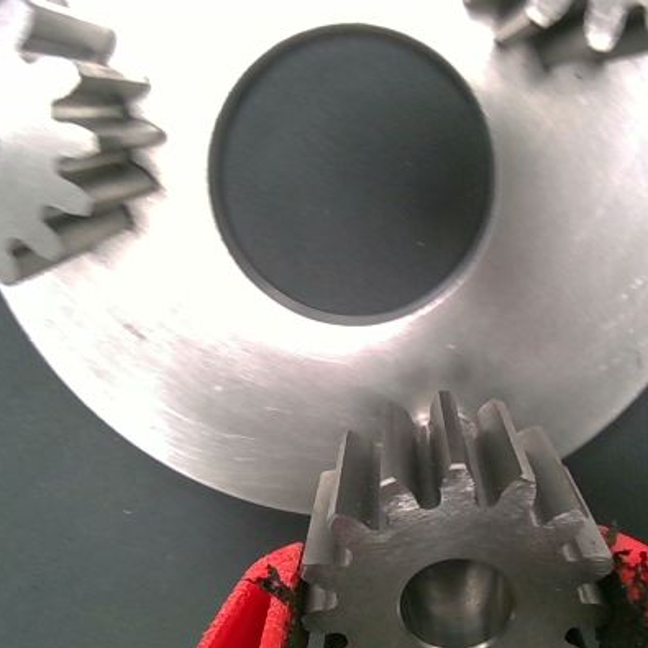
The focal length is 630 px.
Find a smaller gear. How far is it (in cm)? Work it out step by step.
Position in the image: (455, 578)
Edge pixels: (308, 532), (594, 582)
Span in the image = √((594 - 308)² + (582 - 532)²) = 290 px
True span ≈ 3.8 cm
Depth = focal length × true span / span in the image = 630 × 3.8 / 290 = 8.3 cm
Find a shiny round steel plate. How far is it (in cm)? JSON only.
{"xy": [599, 245], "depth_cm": 11.4}
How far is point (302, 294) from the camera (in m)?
0.123
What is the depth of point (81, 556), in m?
0.150
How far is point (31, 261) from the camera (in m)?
0.090
